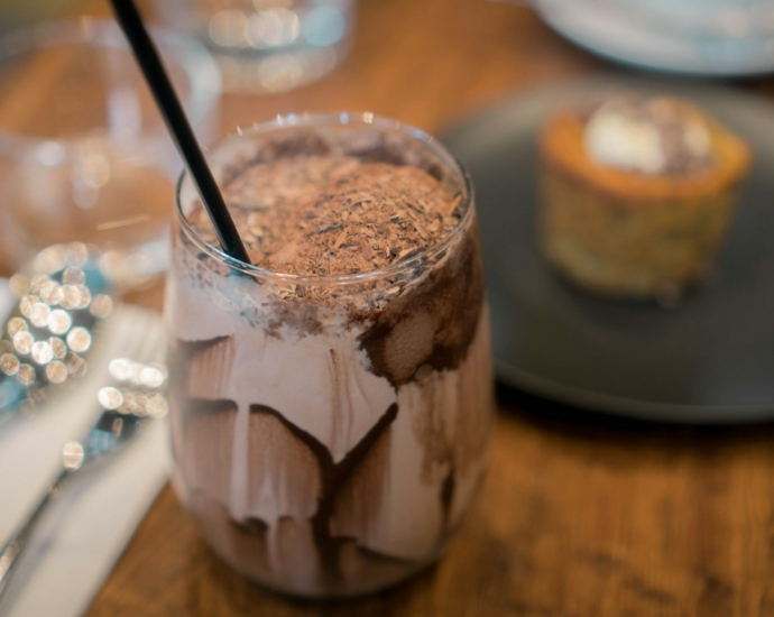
Query: What's the actual width across the iced chocolate drink at x=331, y=357?
Result: I'd put it at 7.6 cm.
Query: Along the viewing direction, how far away is the glass rim at x=337, y=122?
Result: Around 32.3 cm.
Query: How long is the cocoa powder topping at x=332, y=211 in reality?
Result: That's around 6.4 cm.
Query: What's the real length of the iced chocolate drink at x=331, y=357, longest dimension?
Result: It comes to about 11.5 cm.
Query: Measure longest side of the glass rim at x=337, y=122.
Result: It measures roughly 7.6 cm.
